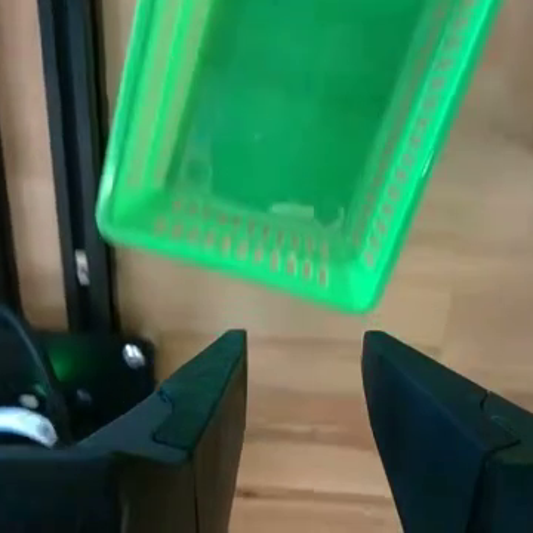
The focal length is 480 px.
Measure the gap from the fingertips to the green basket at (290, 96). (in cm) 14.7
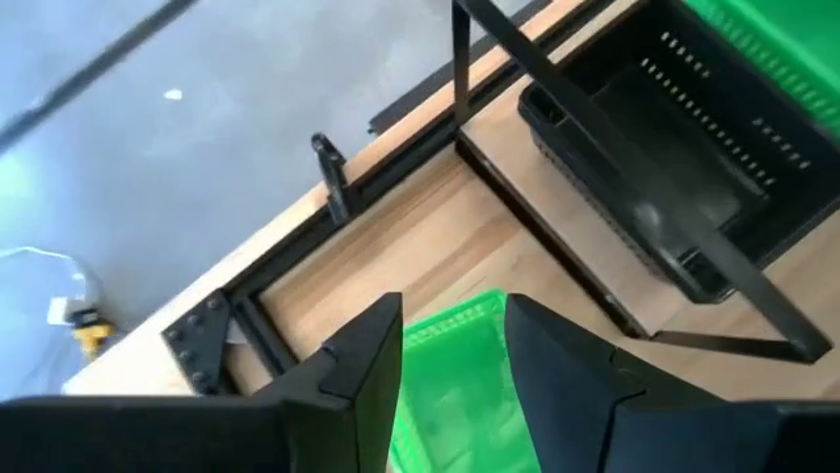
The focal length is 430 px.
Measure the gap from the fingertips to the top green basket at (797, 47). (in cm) 27.9
